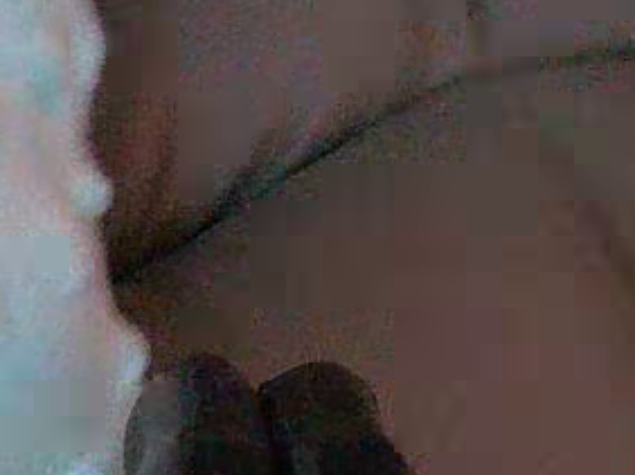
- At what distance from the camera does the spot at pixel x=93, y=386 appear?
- Close to 10 centimeters.
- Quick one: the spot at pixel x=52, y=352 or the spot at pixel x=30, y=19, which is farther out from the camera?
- The spot at pixel x=30, y=19 is more distant.
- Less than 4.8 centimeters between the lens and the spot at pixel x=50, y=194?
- Nope
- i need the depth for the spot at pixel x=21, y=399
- Maybe 10 centimeters.
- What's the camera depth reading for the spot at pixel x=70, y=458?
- I'd say 10 centimeters.
